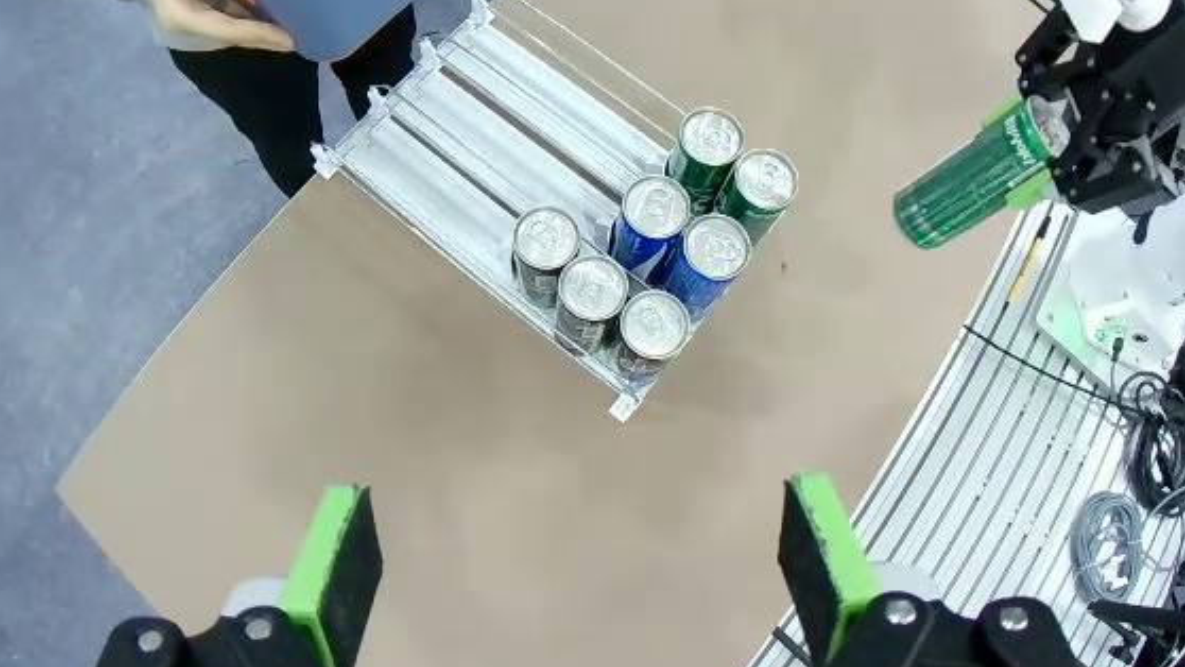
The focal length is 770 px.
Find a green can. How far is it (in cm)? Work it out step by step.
Pixel: (708, 149)
Opposite edges: (677, 146), (728, 172)
Span in the image = sqrt((728 - 677)^2 + (172 - 146)^2) = 57 px
Actual span ≈ 4.5 cm
Distance from the camera = focal length * actual span / span in the image = 770 * 4.5 / 57 = 60.8 cm
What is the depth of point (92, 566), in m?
1.327
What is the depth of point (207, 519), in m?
0.603
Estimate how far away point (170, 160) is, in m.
1.642
